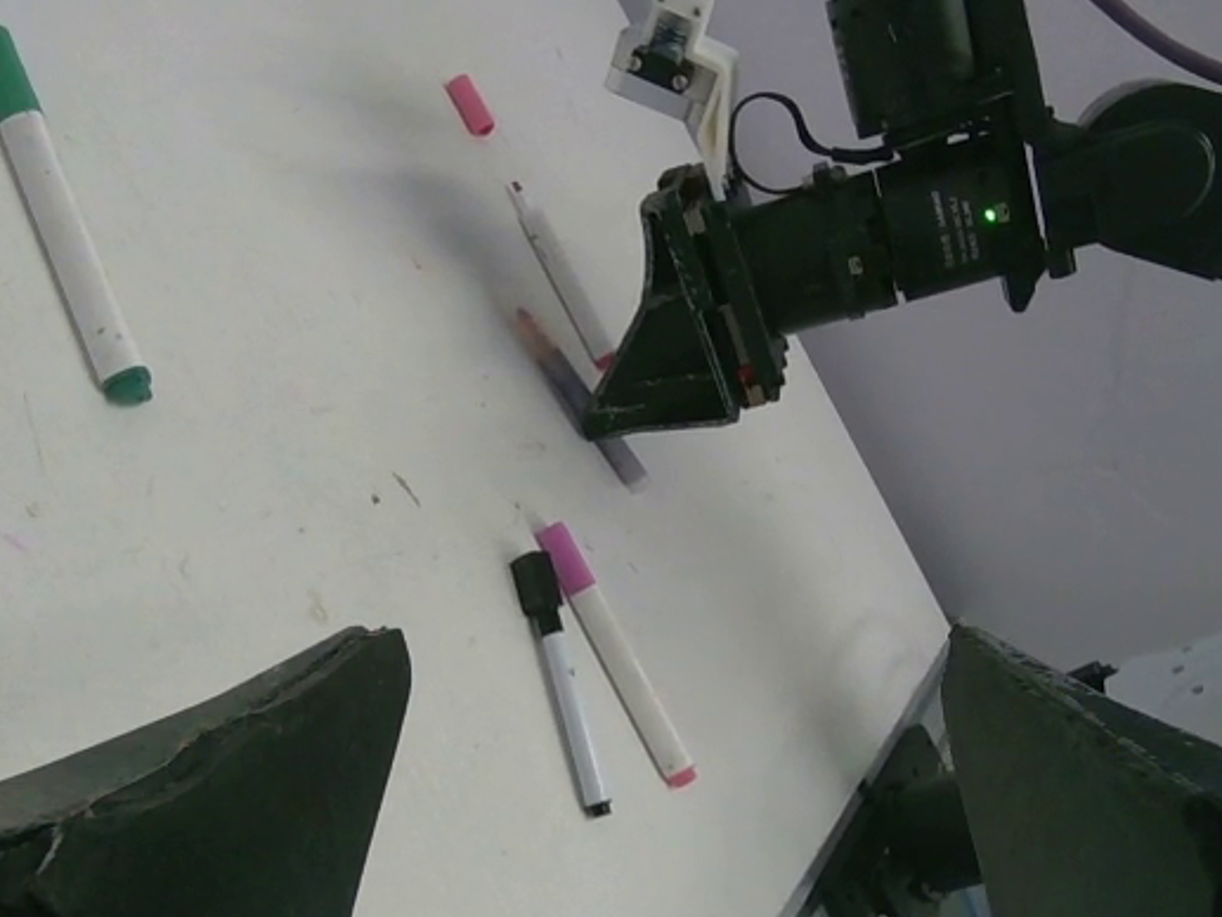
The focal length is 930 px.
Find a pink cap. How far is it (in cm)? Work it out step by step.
Location: (559, 544)
Opposite edges: (548, 526), (583, 593)
Span in pixels = sqrt((583 - 548)**2 + (593 - 526)**2) = 76 px
Physical span ~ 3.2 cm
Depth = focal length * physical span / span in pixels = 930 * 3.2 / 76 = 39.2 cm
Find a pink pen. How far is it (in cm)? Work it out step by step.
Location: (580, 587)
Opposite edges: (548, 526), (685, 785)
Span in pixels = sqrt((685 - 548)**2 + (785 - 526)**2) = 293 px
Physical span ~ 12.2 cm
Depth = focal length * physical span / span in pixels = 930 * 12.2 / 293 = 38.7 cm
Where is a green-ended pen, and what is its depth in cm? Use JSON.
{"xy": [124, 374], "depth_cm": 26.1}
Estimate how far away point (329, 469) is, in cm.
31.7
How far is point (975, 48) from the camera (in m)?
0.319
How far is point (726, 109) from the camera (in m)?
0.349
